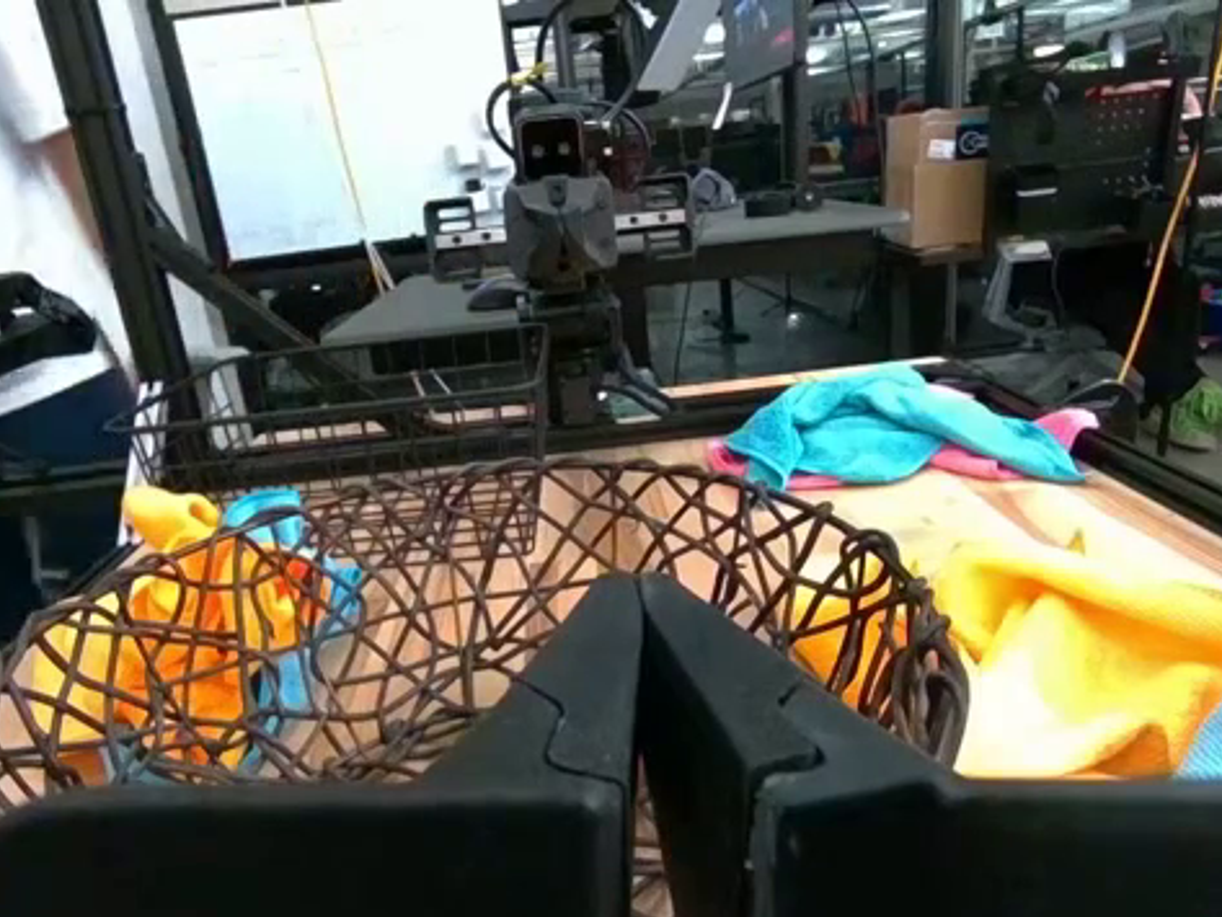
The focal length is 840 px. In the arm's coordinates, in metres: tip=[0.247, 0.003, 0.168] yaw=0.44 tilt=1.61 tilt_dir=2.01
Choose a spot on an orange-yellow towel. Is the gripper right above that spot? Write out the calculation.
Orange-yellow towel: pixel (1112, 654)
Where the gripper would land: below the picture
Offset right in the picture ≈ 0.201 m
Offset up in the picture ≈ 0.202 m
Picture right, in the arm's axes = (cos(yaw), sin(yaw)) = (cos(0.44), sin(0.44)) = (0.905, 0.426)
Picture up, in the arm's axes = (-sin(yaw), cos(yaw)) = (-0.426, 0.905)
Move = offset right · picture right + offset up · picture up = 0.201 · (0.905, 0.426) + 0.202 · (-0.426, 0.905) = (0.096, 0.268) m
Goal = tip + move = (0.247, 0.003) + (0.096, 0.268) = (0.343, 0.271) m
Distance to move = √(0.096² + 0.268²) = 0.285 m
Lined up (within 0.02 m)? 0.285 ≥ 0.02, so no
